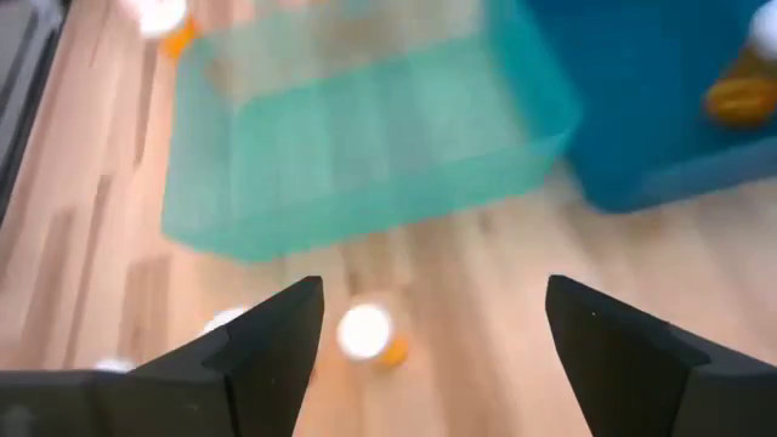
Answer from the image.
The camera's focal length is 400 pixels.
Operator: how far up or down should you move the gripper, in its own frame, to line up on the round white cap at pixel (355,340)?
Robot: down 5.7 cm
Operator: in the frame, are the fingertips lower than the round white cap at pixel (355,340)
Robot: no
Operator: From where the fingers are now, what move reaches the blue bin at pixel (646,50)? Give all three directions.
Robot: right 18.9 cm, up 7.3 cm, forward 23.6 cm
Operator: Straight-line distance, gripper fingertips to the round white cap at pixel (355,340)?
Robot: about 8.1 cm
